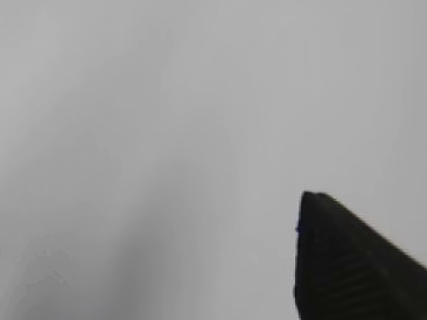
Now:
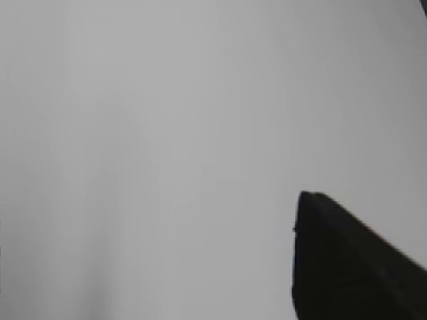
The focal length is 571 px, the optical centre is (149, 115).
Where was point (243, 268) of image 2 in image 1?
hidden
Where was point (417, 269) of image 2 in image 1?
on the gripper
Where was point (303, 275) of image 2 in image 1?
on the gripper
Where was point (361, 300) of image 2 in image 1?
on the gripper
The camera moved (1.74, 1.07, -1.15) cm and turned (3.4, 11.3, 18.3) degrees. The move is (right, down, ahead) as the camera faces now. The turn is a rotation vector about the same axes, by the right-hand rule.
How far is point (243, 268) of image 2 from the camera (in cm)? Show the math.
Same point in image 1: hidden, so can't triangulate
Depth ≈ 37.3 cm
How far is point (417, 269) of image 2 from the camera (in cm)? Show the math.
Same point in image 1: it moves with the camera, so can't triangulate
Depth ≈ 8.6 cm
